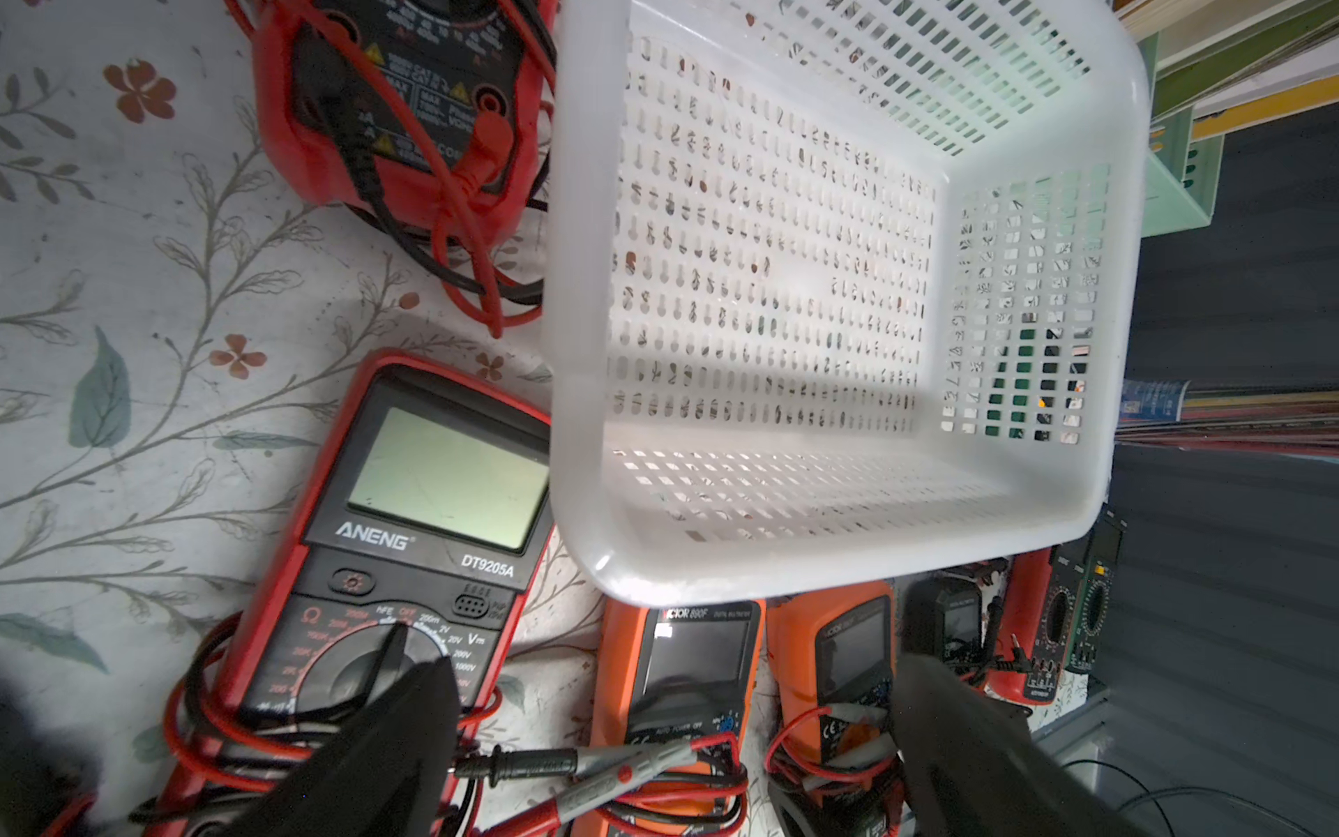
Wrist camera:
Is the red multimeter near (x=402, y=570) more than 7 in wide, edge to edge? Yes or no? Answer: no
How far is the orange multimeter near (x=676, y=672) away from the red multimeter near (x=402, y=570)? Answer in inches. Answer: 5.1 in
